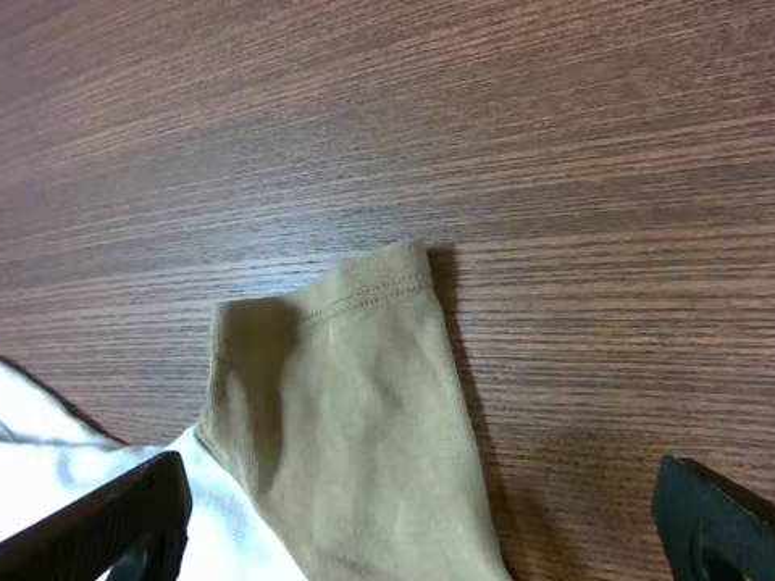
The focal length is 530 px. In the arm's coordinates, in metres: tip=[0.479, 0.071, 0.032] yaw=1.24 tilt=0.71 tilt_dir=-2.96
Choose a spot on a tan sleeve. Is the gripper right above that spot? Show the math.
Tan sleeve: pixel (333, 428)
Spot straight below the gripper: (498, 452)
Gap right in the picture: about -0.050 m
Gap up in the picture: about 0.004 m
Picture right, in the arm's axes = (cos(yaw), sin(yaw)) = (cos(1.24), sin(1.24)) = (0.325, 0.946)
Picture up, in the arm's axes = (-sin(yaw), cos(yaw)) = (-0.946, 0.325)
Move = gap right * picture right + gap up * picture up = -0.050 * (0.325, 0.946) + 0.004 * (-0.946, 0.325) = (-0.020, -0.046) m
Target = tip + move = (0.479, 0.071) + (-0.020, -0.046) = (0.459, 0.025) m
Distance to move = sqrt((-0.020)^2 + (-0.046)^2) = 0.050 m
Lined up (within 0.02 m)? 0.050 >= 0.02, so no
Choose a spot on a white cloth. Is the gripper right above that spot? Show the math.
White cloth: pixel (16, 459)
Spot straight below the gripper: (498, 452)
Gap right in the picture: about -0.191 m
Gap up in the picture: about -0.013 m
Picture right, in the arm's axes = (cos(yaw), sin(yaw)) = (cos(1.24), sin(1.24)) = (0.325, 0.946)
Picture up, in the arm's axes = (-sin(yaw), cos(yaw)) = (-0.946, 0.325)
Move = gap right * picture right + gap up * picture up = -0.191 * (0.325, 0.946) + (-0.013) * (-0.946, 0.325) = (-0.050, -0.185) m
Target = tip + move = (0.479, 0.071) + (-0.050, -0.185) = (0.429, -0.114) m
Distance to move = sqrt((-0.050)^2 + (-0.185)^2) = 0.192 m
Lined up (within 0.02 m)? 0.192 >= 0.02, so no
